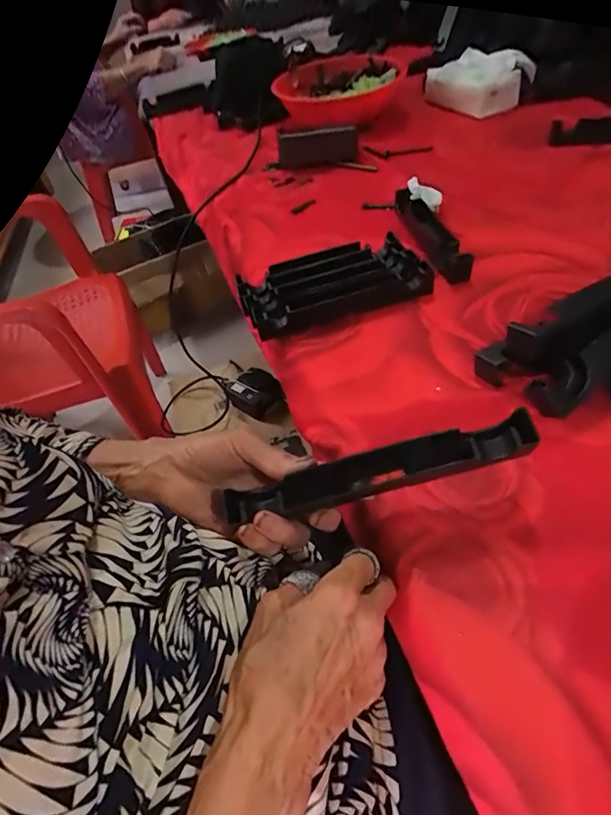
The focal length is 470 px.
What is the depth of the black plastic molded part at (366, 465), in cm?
29.5
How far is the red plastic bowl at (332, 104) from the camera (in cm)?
81.8
